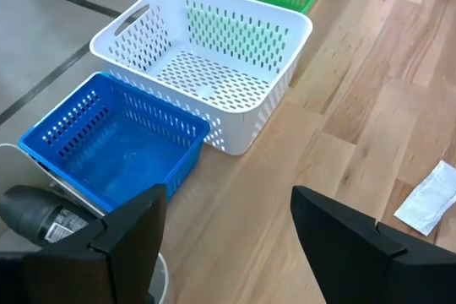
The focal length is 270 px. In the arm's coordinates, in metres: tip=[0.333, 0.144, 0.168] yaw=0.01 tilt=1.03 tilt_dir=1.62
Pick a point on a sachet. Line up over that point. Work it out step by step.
Sachet: pixel (431, 196)
Where the gripper would land: (229, 290)
Gap right in the picture ≈ 0.190 m
Gap up in the picture ≈ 0.071 m
Picture right, in the arm's axes = (cos(yaw), sin(yaw)) = (cos(0.01), sin(0.01)) = (1.000, 0.010)
Picture up, in the arm's axes = (-sin(yaw), cos(yaw)) = (-0.010, 1.000)
Move = gap right * picture right + gap up * picture up = 0.190 * (1.000, 0.010) + 0.071 * (-0.010, 1.000) = (0.189, 0.073) m
Target = tip + move = (0.333, 0.144) + (0.189, 0.073) = (0.522, 0.217) m
Distance to move = sqrt(0.189^2 + 0.073^2) = 0.203 m
Lined up before moving (within 0.02 m)? 0.203 >= 0.02, so no
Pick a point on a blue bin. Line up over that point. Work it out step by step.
Blue bin: pixel (115, 148)
Where the gripper would land: (229, 290)
Gap right in the picture ≈ -0.123 m
Gap up in the picture ≈ 0.146 m
Picture right, in the arm's axes = (cos(yaw), sin(yaw)) = (cos(0.01), sin(0.01)) = (1.000, 0.010)
Picture up, in the arm's axes = (-sin(yaw), cos(yaw)) = (-0.010, 1.000)
Move = gap right * picture right + gap up * picture up = -0.123 * (1.000, 0.010) + 0.146 * (-0.010, 1.000) = (-0.124, 0.145) m
Target = tip + move = (0.333, 0.144) + (-0.124, 0.145) = (0.209, 0.289) m
Distance to move = sqrt((-0.124)^2 + 0.145^2) = 0.191 m
Lined up before moving (within 0.02 m)? 0.191 >= 0.02, so no
